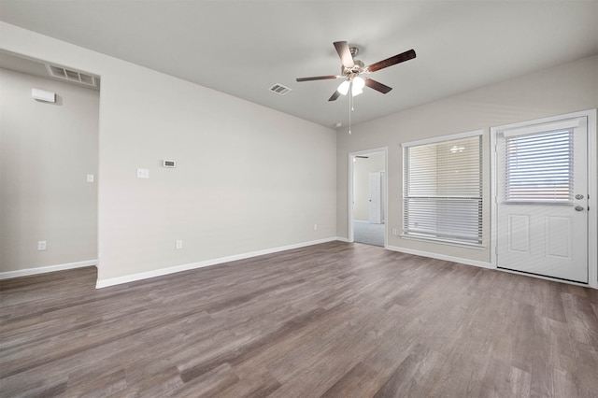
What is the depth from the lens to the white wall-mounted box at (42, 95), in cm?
322.3
